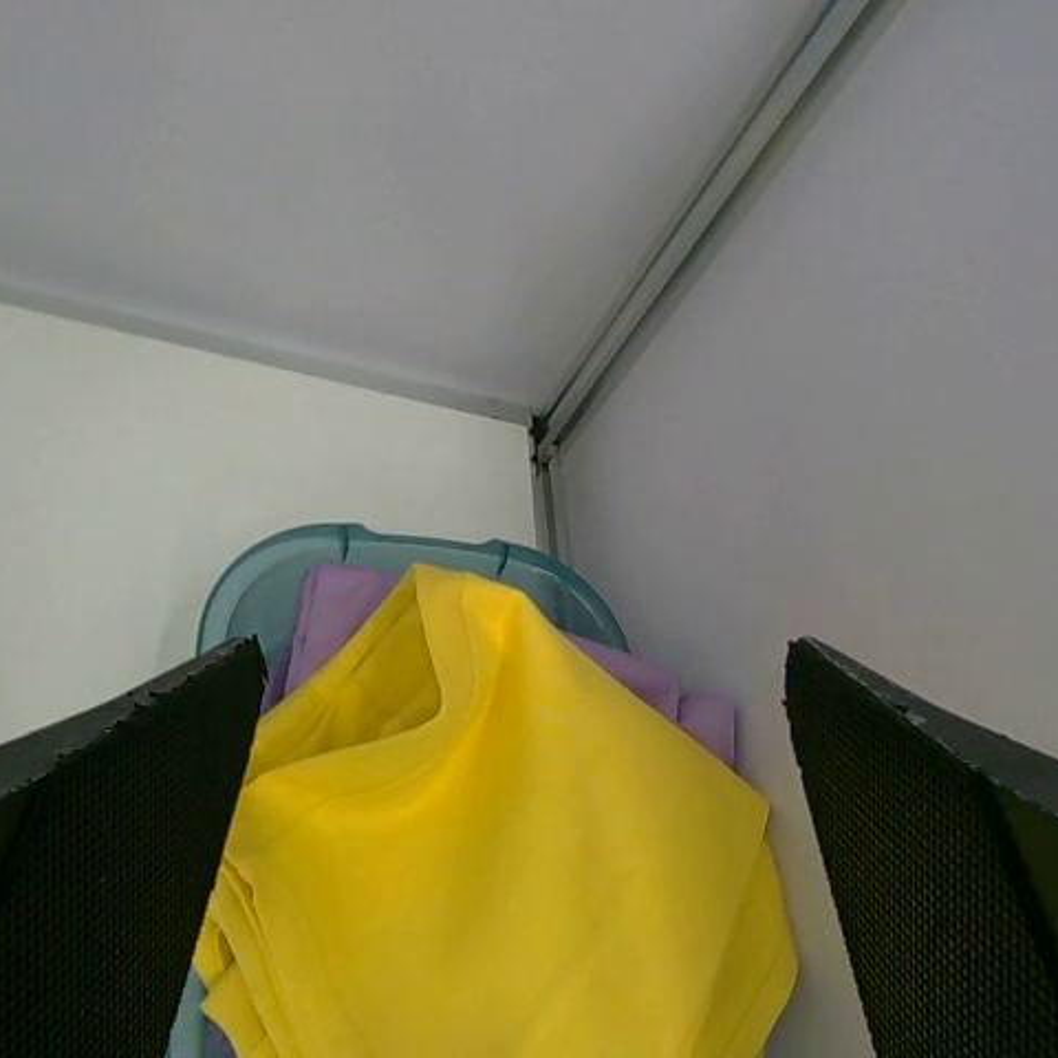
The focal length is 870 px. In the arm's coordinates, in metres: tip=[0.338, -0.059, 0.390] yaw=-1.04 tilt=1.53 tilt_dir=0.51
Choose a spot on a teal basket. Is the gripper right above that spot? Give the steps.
Teal basket: pixel (254, 600)
Spot straight below the gripper: (254, 956)
Error right in the image: about -0.029 m
Error up in the image: about 0.177 m
Image right, in the arm's axes = (cos(yaw), sin(yaw)) = (cos(-1.04), sin(-1.04)) = (0.506, -0.862)
Image up, in the arm's axes = (-sin(yaw), cos(yaw)) = (0.862, 0.506)
Move = error right * image right + error up * image up = -0.029 * (0.506, -0.862) + 0.177 * (0.862, 0.506) = (0.138, 0.115) m
Target = tip + move = (0.338, -0.059) + (0.138, 0.115) = (0.476, 0.056) m
Distance to move = sqrt(0.138^2 + 0.115^2) = 0.180 m
Lined up (within 0.02 m)? 0.180 >= 0.02, so no
